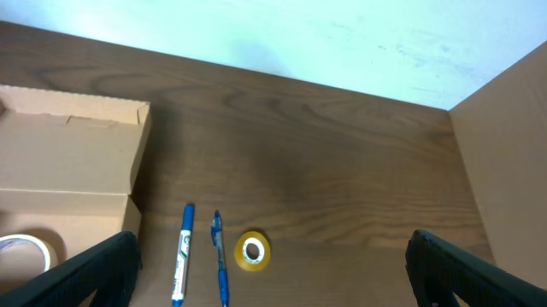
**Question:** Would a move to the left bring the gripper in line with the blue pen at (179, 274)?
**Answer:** Yes

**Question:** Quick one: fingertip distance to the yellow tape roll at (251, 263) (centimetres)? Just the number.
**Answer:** 34.8

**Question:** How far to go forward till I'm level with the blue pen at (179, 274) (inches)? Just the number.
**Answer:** 8.3

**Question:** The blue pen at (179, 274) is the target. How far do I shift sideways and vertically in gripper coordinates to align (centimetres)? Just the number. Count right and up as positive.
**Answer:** -13.0, -24.8

